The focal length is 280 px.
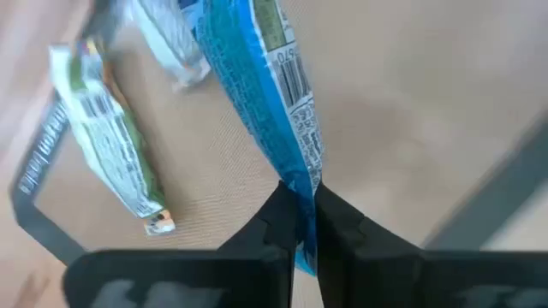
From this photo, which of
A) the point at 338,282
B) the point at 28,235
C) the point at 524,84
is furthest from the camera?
the point at 28,235

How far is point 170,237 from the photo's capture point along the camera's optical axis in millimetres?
199

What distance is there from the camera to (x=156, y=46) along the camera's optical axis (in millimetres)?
157

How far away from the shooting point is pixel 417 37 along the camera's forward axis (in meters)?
0.149

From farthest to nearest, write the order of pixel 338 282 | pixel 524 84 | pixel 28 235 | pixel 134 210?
pixel 28 235
pixel 134 210
pixel 524 84
pixel 338 282

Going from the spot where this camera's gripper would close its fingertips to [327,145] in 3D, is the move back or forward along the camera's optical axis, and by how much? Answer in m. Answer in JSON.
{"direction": "forward", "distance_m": 0.058}

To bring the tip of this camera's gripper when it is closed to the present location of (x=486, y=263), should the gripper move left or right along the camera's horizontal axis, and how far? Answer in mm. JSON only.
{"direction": "right", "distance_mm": 16}

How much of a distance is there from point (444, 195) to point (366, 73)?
0.083 m

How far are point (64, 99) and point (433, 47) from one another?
0.222m

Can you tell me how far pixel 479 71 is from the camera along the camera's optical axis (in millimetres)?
145

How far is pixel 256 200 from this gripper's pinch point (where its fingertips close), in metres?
0.077

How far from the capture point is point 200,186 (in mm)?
189

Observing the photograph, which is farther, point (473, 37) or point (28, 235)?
point (28, 235)

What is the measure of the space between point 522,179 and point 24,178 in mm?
347

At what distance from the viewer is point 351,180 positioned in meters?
0.166

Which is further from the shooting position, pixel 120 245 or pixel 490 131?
pixel 120 245

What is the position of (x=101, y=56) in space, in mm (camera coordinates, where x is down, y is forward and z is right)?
(-60, 174, -110)

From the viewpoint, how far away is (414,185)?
0.520 ft

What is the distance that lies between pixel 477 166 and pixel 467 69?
5.3cm

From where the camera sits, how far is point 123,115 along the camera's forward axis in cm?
17.6

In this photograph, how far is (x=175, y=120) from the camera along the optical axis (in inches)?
7.39

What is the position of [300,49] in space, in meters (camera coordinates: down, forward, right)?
(-0.061, 0.164, 0.016)

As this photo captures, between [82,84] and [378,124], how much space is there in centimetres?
18.2

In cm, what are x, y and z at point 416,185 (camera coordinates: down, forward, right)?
(2.0, 15.8, 8.2)

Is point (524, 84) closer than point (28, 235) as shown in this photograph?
Yes

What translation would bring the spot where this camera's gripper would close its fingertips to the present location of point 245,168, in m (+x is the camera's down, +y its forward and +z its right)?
(-0.007, 0.071, -0.029)

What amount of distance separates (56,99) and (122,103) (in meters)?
0.072
